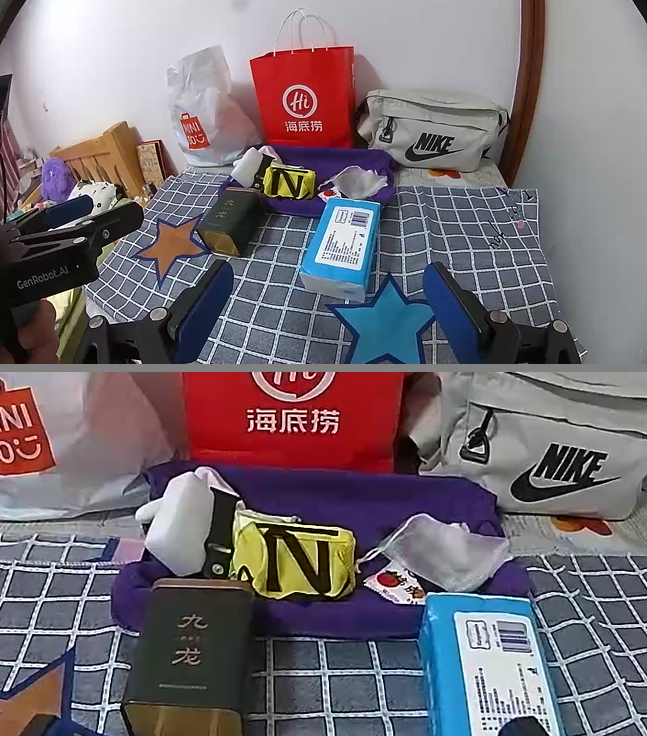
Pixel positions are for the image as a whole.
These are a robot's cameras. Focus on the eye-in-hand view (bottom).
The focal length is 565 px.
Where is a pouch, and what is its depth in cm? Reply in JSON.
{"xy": [295, 560], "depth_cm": 49.1}
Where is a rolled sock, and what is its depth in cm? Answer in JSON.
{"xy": [180, 524], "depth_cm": 47.4}
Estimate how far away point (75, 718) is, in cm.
39.7
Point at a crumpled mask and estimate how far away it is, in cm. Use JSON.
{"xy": [441, 546], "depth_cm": 54.1}
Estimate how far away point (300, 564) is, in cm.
49.1
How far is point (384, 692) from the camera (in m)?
0.429
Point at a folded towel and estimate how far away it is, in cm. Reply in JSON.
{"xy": [341, 491], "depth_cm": 61.0}
